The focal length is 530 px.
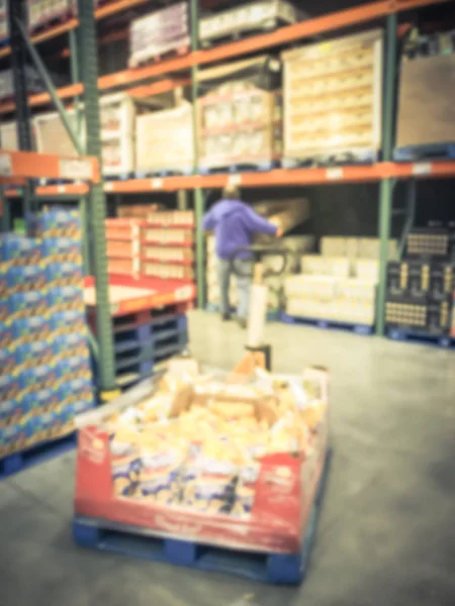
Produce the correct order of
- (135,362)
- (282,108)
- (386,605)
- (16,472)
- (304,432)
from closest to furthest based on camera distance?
(386,605) < (304,432) < (16,472) < (135,362) < (282,108)

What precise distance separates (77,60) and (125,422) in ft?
28.6

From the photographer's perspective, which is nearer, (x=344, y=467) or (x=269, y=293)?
(x=344, y=467)

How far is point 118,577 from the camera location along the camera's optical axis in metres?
2.24

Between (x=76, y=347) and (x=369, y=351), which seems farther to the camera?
(x=369, y=351)

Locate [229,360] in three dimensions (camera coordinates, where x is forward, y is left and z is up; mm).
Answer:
(5453, -16, -585)

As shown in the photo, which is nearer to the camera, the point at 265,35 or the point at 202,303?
the point at 265,35

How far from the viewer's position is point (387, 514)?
2689 millimetres

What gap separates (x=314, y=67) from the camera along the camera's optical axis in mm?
6164

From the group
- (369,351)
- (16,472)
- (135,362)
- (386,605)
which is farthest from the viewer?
(369,351)

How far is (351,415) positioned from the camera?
156 inches

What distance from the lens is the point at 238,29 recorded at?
22.7ft

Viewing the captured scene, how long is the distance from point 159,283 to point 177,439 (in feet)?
8.82

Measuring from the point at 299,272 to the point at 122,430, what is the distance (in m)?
5.32

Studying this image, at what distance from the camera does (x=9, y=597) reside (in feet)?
7.01

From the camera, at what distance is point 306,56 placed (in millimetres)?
6195

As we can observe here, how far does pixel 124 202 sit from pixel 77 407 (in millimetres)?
8982

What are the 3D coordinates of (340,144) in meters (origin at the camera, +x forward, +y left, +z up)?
(6.07, -1.29, 1.80)

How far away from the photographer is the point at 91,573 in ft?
7.47

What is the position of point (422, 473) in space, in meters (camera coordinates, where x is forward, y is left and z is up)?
(3.10, -1.13, -0.99)

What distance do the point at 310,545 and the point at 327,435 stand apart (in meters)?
0.86

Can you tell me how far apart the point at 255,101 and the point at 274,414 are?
16.8ft

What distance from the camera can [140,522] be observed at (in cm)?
234
